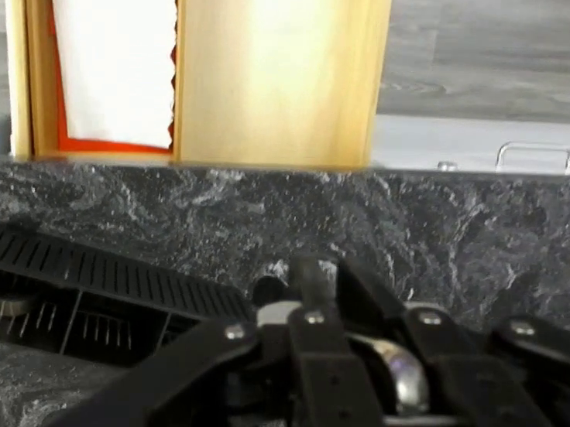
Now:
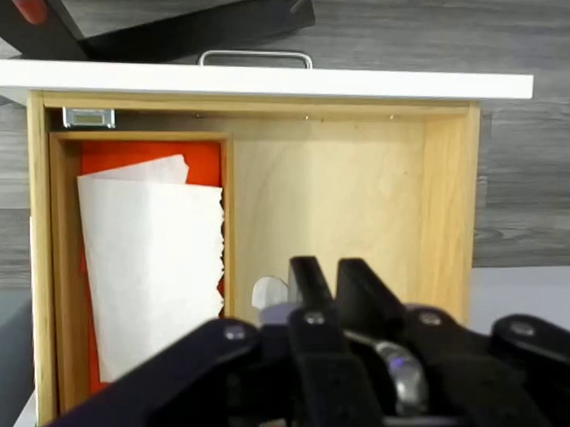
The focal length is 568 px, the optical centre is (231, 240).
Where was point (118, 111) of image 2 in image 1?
out of view
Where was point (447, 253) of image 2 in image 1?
[368, 36]
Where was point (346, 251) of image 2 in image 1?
[285, 38]
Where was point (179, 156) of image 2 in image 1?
out of view
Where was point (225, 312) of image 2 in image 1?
[177, 78]
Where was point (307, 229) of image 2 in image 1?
[251, 14]
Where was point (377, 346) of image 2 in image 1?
on the gripper
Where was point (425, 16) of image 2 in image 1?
out of view
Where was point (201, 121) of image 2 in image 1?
out of view
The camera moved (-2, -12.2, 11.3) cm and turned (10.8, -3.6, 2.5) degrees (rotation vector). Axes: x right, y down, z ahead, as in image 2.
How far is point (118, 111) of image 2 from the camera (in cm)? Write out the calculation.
Match in image 1: out of view, so can't triangulate
Depth ~ 46.8 cm
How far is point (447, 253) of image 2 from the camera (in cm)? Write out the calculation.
Match in image 1: (368, 36)
Lens distortion: small
With the camera's turn undone = (368, 36) rotated by (-10.8, 3.6, -2.5) degrees = (392, 142)
Parallax in y = 142 - 253 = -111 px
Pixels from centre = 142 - 240 = -98 px
Depth = (focal length * move down - pixels from centre * move ahead) / parallax = (568 * (-12.2) - (-98) * 11.3) / (-111) = (-6929.6 - (-1107.4)) / (-111) = -5822.2 / (-111) = 52.5 cm
